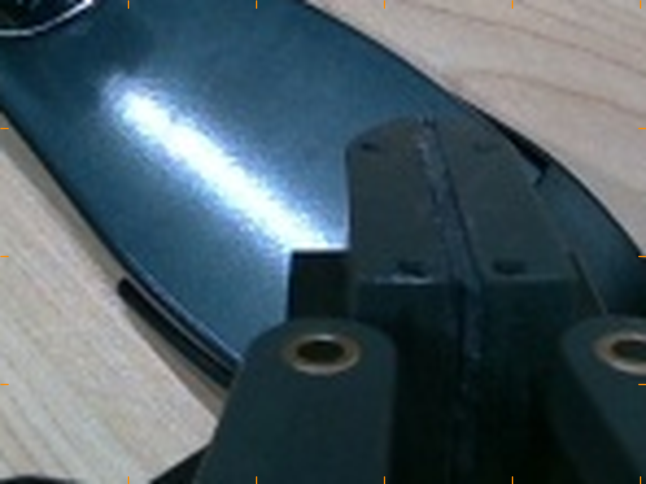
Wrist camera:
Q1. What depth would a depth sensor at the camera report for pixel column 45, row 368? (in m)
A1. About 0.134 m.

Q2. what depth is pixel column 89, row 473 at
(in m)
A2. About 0.126 m.

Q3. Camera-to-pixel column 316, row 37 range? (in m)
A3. About 0.135 m.

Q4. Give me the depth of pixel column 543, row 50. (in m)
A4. About 0.143 m.

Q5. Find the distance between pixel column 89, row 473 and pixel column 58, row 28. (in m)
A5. About 0.066 m.

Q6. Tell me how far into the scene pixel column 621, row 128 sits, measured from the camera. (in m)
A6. About 0.135 m.

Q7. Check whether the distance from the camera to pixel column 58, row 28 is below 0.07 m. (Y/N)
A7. N.

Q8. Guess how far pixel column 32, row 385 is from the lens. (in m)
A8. About 0.134 m.

